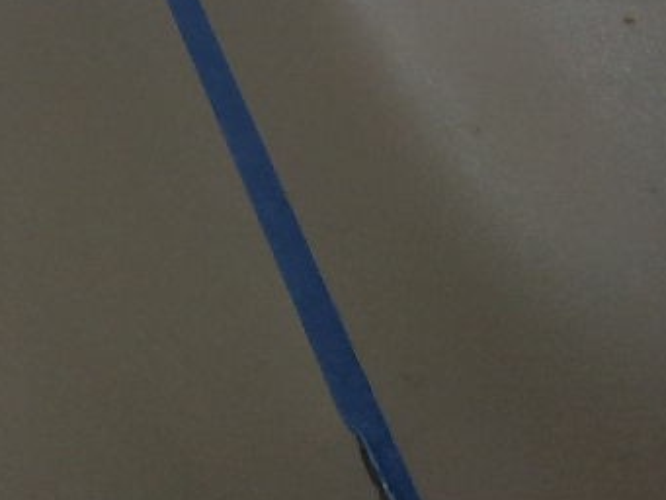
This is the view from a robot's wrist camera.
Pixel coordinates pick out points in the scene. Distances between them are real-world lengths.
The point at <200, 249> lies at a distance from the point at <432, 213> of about 6.6 centimetres.
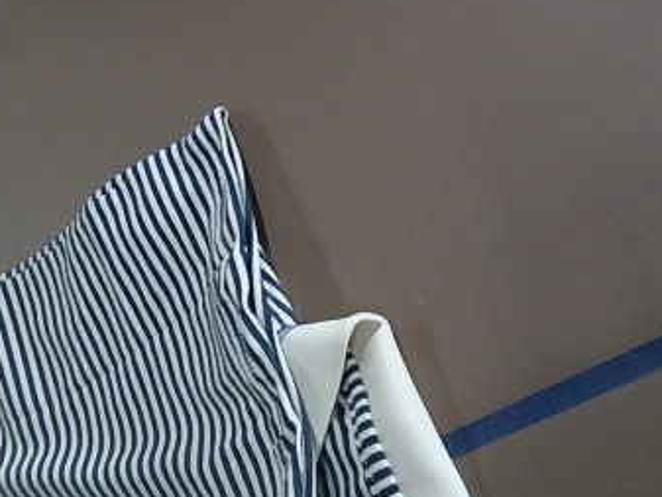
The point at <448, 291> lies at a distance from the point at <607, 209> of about 6.8 centimetres.
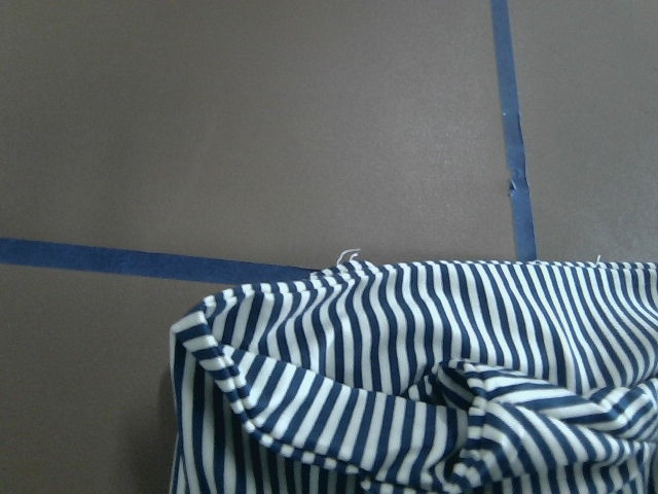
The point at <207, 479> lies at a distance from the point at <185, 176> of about 11.5 centimetres.
